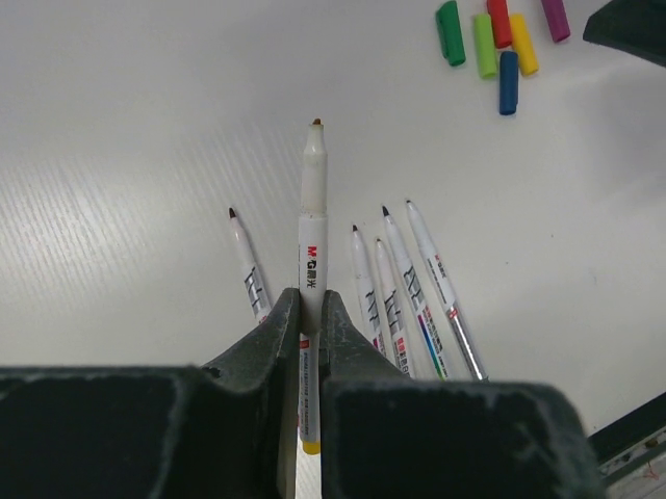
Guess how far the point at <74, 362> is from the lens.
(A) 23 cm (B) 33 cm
A
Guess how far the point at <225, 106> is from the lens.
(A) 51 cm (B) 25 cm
B
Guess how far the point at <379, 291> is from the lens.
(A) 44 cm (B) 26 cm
B
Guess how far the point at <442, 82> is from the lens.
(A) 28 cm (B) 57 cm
A
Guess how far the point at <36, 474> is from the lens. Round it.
3 cm
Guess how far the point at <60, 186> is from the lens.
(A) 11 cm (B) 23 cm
B
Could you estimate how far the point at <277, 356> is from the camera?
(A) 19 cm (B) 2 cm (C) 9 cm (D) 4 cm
C
